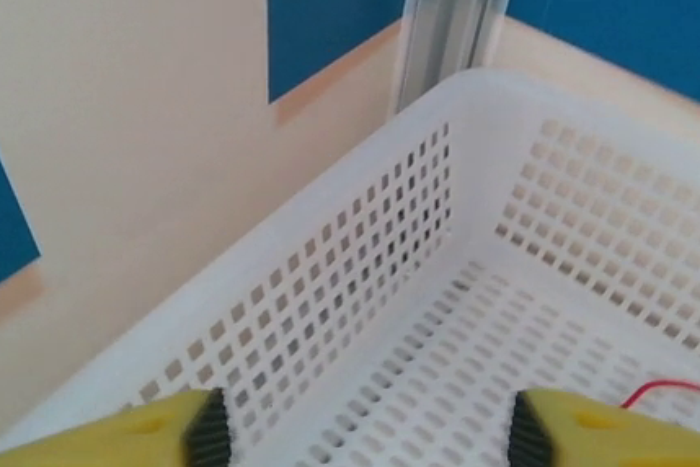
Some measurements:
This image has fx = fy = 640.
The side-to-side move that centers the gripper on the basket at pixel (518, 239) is 90 millimeters to the right.
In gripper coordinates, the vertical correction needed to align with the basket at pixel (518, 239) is 122 millimeters down.
